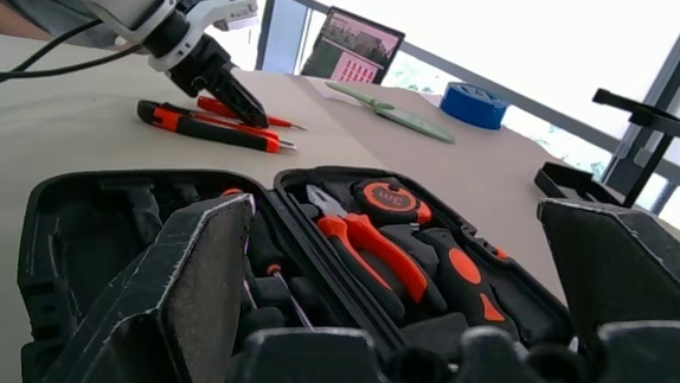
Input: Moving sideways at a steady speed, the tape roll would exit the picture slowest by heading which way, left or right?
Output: Left.
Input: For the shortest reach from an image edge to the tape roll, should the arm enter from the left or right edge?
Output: Right.
